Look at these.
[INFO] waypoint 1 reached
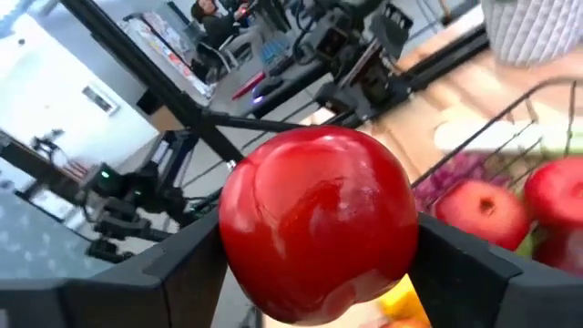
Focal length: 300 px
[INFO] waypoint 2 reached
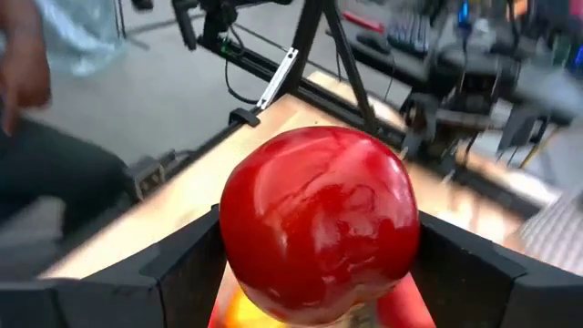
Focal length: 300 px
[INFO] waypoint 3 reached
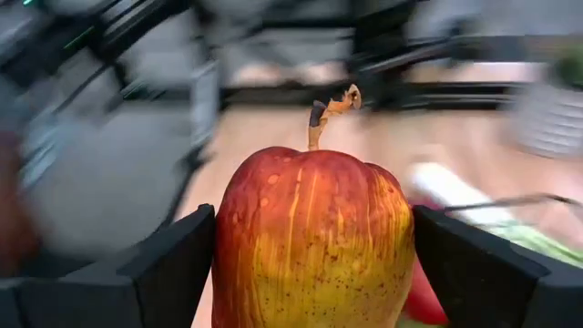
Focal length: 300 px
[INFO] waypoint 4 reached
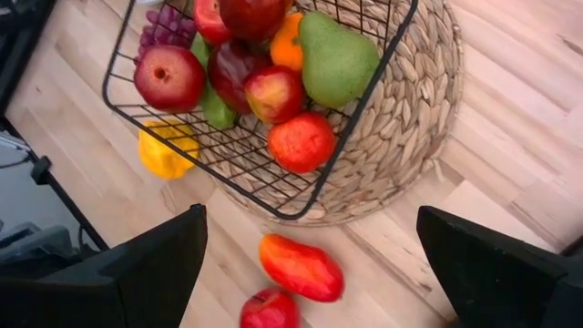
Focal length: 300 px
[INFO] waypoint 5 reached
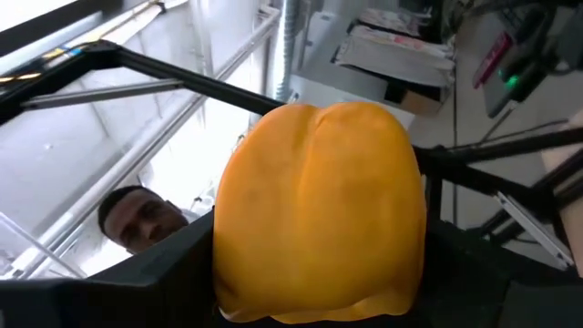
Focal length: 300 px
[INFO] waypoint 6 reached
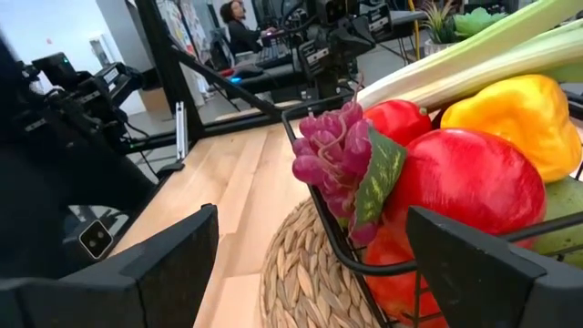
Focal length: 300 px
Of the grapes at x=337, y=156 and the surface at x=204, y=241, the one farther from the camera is the grapes at x=337, y=156.
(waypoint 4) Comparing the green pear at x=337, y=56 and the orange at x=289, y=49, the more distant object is the orange.
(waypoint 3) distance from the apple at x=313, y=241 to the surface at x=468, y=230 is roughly 44 mm
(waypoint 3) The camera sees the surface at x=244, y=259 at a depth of 86 mm.
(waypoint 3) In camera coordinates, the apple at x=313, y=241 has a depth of 82 mm.
